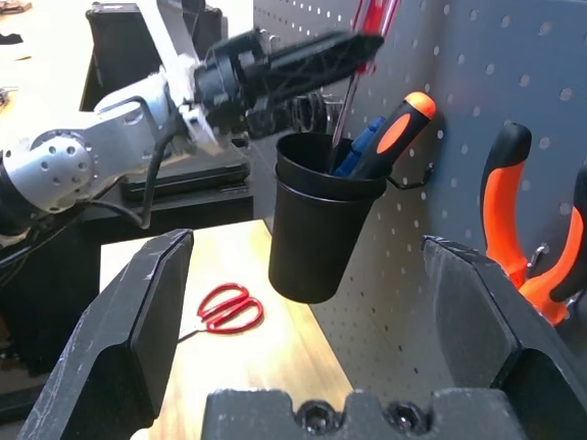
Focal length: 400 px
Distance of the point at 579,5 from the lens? 18.3 cm
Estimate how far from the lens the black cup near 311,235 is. 28.3 cm
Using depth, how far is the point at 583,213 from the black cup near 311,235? 16.2 cm
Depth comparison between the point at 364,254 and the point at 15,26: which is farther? The point at 15,26
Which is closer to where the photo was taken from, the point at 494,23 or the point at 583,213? The point at 583,213
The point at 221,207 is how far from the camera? 102.0 cm
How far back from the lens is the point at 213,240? 70.4 cm
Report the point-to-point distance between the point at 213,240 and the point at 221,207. 32.6 cm
